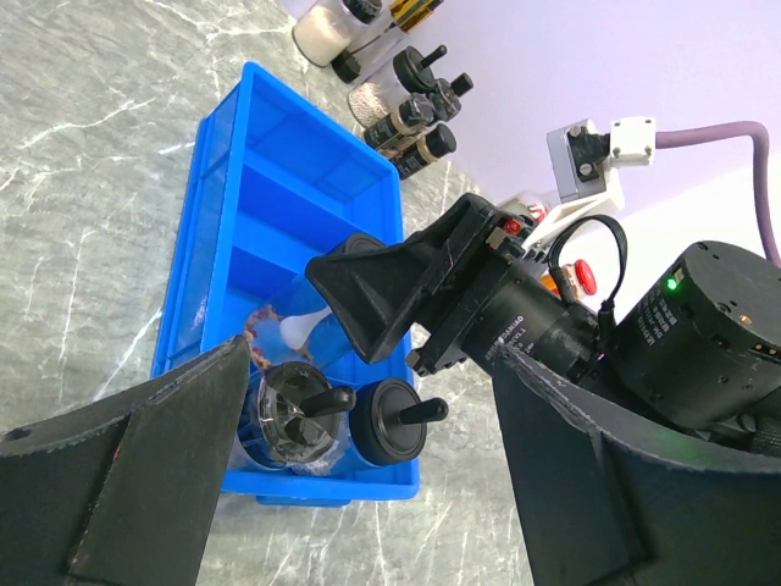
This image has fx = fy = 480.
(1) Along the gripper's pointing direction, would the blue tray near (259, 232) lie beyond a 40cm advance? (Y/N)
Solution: N
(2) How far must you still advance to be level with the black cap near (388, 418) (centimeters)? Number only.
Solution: 7.0
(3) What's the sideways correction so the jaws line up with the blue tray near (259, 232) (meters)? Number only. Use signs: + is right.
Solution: -0.122
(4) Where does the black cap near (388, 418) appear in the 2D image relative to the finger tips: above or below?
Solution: below
